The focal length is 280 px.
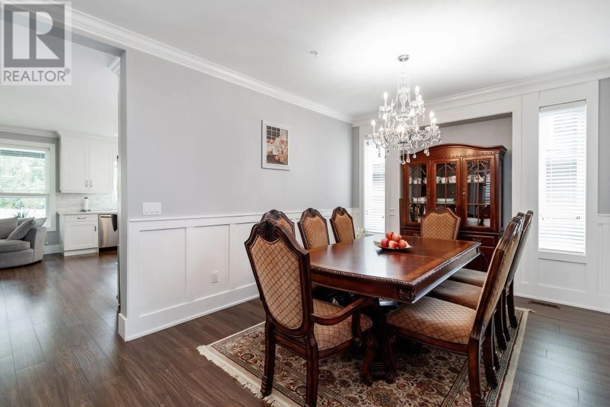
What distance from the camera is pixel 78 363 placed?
2.10 m

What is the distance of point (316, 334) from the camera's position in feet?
5.10

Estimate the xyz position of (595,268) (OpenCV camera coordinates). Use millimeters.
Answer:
(3198, 712, 3107)

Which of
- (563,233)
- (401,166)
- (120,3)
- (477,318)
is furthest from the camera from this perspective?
(401,166)

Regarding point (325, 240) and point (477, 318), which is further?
point (325, 240)

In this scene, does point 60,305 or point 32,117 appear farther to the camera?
point 32,117

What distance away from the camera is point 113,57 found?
290cm

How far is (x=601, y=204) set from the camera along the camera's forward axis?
306 centimetres

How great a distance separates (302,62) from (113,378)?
3.18m

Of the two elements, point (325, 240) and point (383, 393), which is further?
point (325, 240)

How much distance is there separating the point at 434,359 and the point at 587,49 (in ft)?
10.7

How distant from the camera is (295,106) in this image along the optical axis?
4.11 metres

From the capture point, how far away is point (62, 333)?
8.41ft

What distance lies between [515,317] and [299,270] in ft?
8.66

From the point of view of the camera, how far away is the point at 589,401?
1.70 m

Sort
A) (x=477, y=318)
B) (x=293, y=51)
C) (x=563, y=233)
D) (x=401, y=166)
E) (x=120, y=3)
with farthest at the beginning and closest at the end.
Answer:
(x=401, y=166)
(x=563, y=233)
(x=293, y=51)
(x=120, y=3)
(x=477, y=318)

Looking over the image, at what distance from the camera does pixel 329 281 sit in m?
1.86

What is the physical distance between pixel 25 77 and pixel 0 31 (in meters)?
1.16

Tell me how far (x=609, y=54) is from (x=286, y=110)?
11.4 feet

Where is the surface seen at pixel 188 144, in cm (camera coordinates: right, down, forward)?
(-120, -61, 290)

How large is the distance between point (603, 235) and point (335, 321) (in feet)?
11.4

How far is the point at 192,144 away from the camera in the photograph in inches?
116

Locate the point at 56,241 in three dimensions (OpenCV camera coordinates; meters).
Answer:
(-5.52, 0.84, 6.29)
